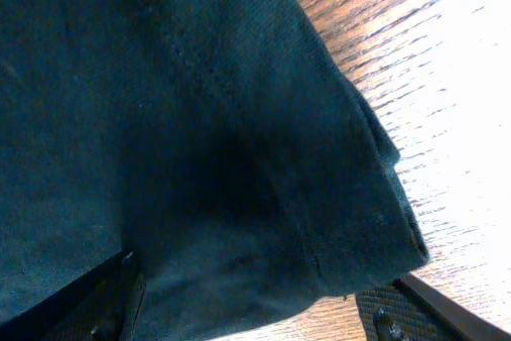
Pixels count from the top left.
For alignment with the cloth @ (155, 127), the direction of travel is left.
